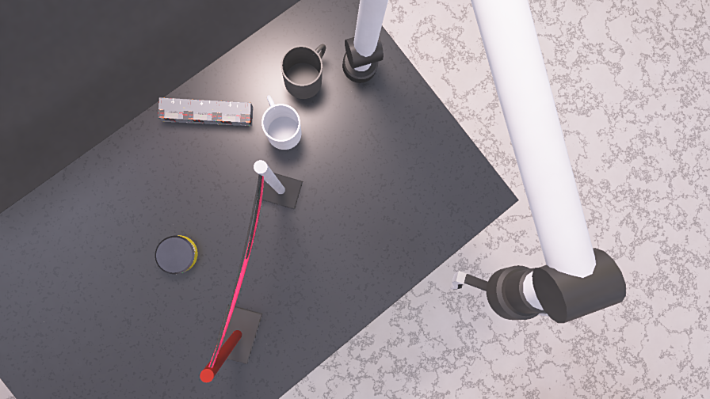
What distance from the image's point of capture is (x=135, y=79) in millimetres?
1253

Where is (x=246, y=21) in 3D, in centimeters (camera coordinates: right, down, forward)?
(-33.4, -55.0, 139.5)

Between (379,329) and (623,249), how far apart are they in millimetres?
1141

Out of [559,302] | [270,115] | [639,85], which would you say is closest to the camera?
[559,302]

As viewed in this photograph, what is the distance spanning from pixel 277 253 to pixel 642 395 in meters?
1.849

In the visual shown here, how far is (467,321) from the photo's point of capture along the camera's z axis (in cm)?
191.9

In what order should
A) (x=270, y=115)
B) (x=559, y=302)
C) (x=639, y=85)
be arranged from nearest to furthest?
(x=559, y=302), (x=270, y=115), (x=639, y=85)

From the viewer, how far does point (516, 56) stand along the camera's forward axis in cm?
42.3

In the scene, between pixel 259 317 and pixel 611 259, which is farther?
pixel 259 317

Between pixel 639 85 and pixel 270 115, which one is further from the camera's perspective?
pixel 639 85

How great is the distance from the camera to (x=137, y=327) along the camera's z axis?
1.009m

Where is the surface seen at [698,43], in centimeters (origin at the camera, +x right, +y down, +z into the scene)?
(159.9, -72.5, 210.0)

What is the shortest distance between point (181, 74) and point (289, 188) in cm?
64.3

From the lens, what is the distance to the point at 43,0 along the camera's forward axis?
826 mm

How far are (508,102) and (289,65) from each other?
718mm

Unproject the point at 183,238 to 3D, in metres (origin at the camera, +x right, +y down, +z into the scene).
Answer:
(-0.379, 0.087, 0.998)

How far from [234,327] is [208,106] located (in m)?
0.501

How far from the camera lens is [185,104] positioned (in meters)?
1.015

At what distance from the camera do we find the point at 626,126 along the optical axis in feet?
6.697

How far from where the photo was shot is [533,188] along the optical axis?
0.459 m

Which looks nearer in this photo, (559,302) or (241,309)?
(559,302)

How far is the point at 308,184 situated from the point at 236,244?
21.6cm

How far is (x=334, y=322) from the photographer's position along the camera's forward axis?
3.437ft
